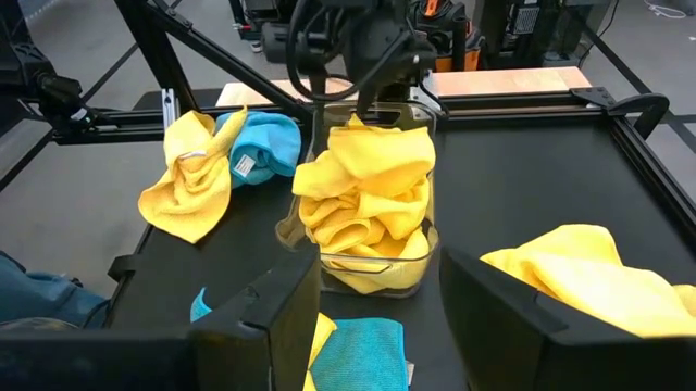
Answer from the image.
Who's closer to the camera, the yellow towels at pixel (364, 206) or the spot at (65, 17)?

The yellow towels at pixel (364, 206)

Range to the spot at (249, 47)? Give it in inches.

102.8in

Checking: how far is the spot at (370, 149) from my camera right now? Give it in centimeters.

34.8cm

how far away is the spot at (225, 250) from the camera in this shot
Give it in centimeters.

48.3cm

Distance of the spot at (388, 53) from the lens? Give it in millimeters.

308mm

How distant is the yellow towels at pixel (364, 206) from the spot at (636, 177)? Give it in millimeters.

438mm

